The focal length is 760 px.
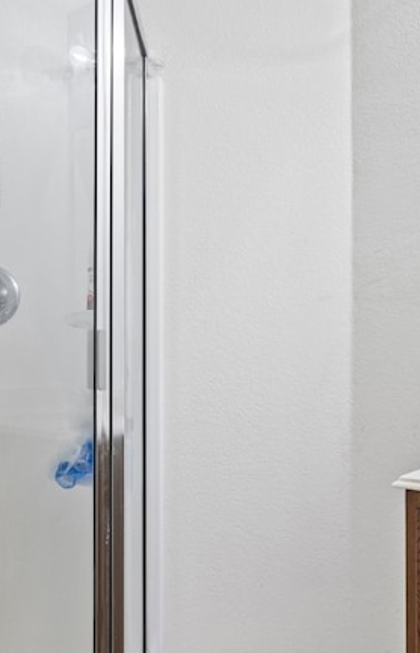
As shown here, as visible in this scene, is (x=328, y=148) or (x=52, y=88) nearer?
(x=52, y=88)

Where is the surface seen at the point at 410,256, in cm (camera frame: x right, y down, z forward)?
(61, -21, 225)

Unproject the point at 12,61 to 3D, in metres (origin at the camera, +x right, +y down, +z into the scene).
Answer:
(-0.41, -0.55, 1.69)

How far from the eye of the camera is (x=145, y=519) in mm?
2271

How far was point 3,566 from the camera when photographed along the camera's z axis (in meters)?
1.65

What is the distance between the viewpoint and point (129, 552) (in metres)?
2.03

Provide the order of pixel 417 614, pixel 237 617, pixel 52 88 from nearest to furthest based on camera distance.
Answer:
1. pixel 417 614
2. pixel 52 88
3. pixel 237 617

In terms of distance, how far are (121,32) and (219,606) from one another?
65.4 inches

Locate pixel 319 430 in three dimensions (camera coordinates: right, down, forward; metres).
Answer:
(0.35, 0.33, 2.39)

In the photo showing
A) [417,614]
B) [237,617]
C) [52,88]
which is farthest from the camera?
[237,617]

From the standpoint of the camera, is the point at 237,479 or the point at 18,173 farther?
the point at 237,479

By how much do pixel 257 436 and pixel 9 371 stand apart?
3.10ft

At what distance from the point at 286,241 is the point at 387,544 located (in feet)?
3.29

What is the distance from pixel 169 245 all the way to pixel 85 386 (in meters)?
0.74

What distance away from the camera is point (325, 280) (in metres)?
2.40

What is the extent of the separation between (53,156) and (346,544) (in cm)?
146

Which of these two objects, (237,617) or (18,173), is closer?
(18,173)

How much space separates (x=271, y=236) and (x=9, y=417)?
3.51ft

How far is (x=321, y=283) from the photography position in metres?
2.40

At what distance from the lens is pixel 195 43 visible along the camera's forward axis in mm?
2403

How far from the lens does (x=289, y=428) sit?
7.82 ft

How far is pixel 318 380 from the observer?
240 centimetres

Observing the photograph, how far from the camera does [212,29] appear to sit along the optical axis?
2.41m
